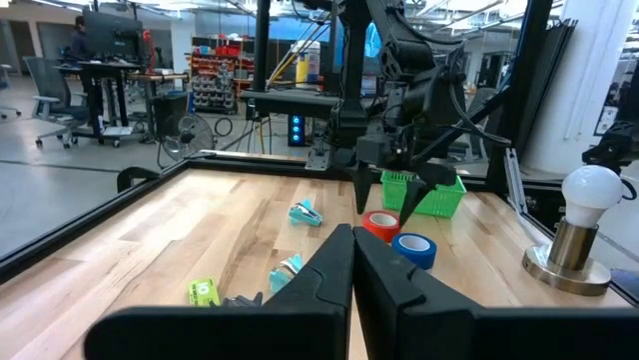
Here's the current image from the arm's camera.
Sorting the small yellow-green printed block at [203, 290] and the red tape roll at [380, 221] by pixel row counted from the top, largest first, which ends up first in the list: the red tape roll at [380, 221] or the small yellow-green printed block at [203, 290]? the small yellow-green printed block
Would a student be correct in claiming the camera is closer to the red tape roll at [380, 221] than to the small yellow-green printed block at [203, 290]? no
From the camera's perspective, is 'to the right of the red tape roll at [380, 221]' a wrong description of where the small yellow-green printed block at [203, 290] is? yes
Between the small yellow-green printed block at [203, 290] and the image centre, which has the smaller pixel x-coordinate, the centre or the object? the object
